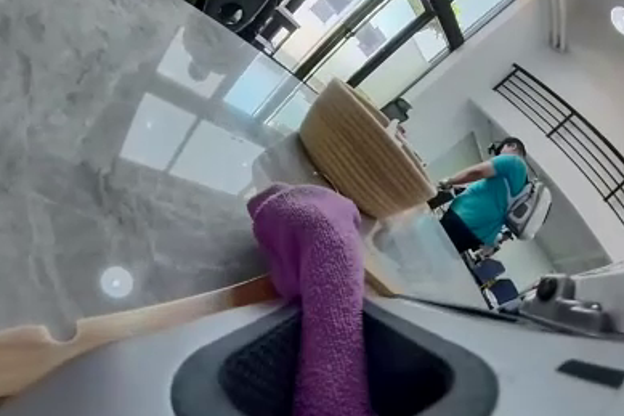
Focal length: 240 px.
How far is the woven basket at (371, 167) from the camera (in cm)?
30.2
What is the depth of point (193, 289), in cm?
10.4
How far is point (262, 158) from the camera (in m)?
0.23
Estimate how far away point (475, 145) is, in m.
5.35
